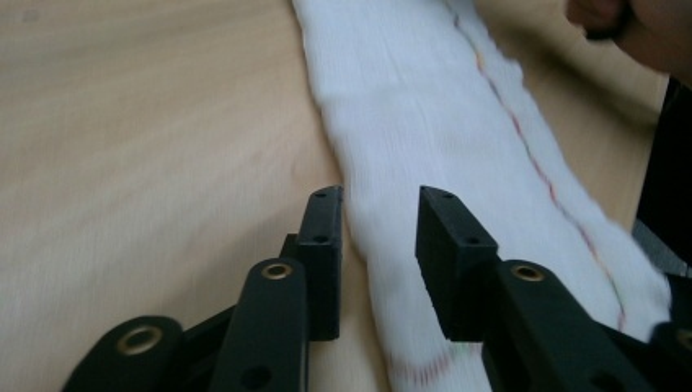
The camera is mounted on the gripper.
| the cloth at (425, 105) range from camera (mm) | 181 |
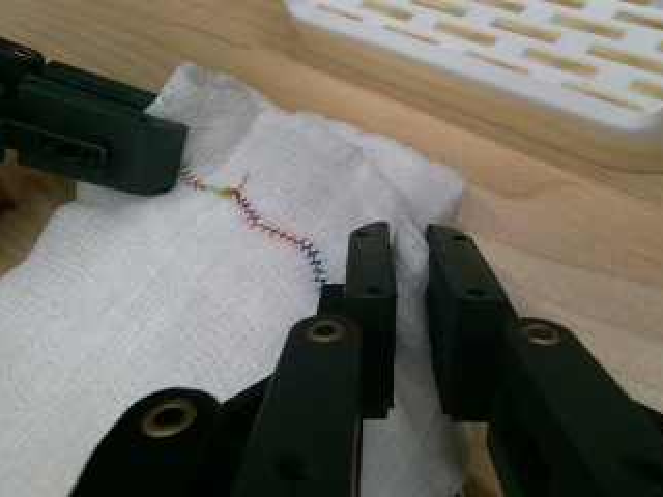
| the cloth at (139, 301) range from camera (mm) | 112 |
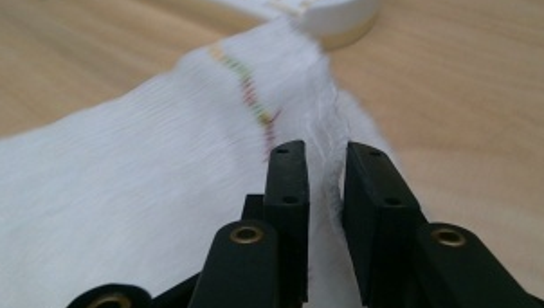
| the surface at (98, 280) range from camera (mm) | 106 |
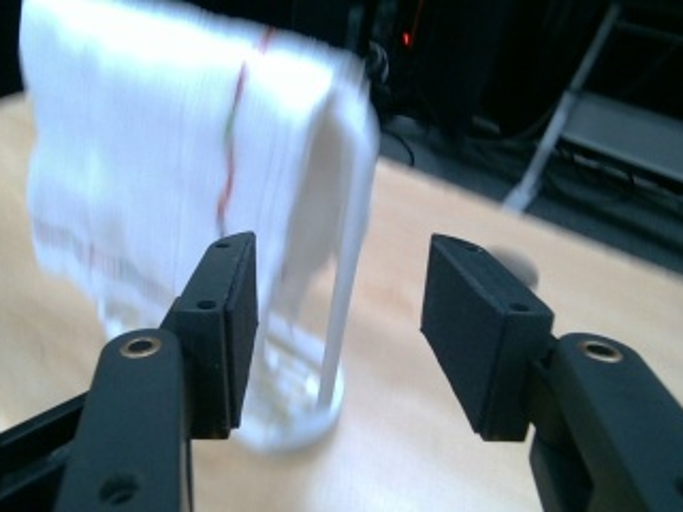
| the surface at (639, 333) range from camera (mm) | 352 |
